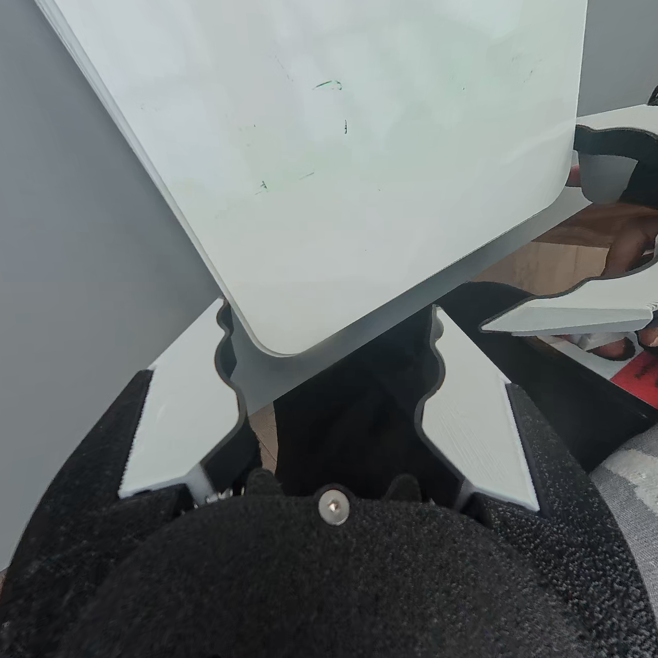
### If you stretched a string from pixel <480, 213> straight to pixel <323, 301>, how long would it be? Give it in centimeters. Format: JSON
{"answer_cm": 11.1}

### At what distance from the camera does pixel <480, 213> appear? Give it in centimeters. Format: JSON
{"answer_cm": 16.6}

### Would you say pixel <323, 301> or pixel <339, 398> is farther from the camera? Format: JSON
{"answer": "pixel <339, 398>"}

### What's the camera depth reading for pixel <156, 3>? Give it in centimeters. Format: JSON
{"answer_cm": 8.4}

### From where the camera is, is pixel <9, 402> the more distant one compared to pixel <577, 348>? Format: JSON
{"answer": false}

